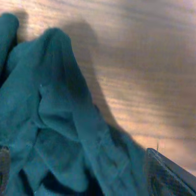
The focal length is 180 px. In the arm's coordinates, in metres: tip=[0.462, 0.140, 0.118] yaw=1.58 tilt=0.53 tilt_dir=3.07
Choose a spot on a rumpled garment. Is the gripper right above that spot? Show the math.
Rumpled garment: pixel (46, 120)
Spot straight below the gripper: (72, 138)
Offset right in the picture: about -0.028 m
Offset up in the picture: about 0.020 m
Picture right, in the arm's axes = (cos(yaw), sin(yaw)) = (cos(1.58), sin(1.58)) = (-0.009, 1.000)
Picture up, in the arm's axes = (-sin(yaw), cos(yaw)) = (-1.000, -0.009)
Move = offset right * picture right + offset up * picture up = -0.028 * (-0.009, 1.000) + 0.020 * (-1.000, -0.009) = (-0.020, -0.028) m
New position = tip + move = (0.462, 0.140) + (-0.020, -0.028) = (0.442, 0.112) m
Distance to move = sqrt((-0.020)^2 + (-0.028)^2) = 0.034 m
Lined up (within 0.02 m)? 0.034 >= 0.02, so no
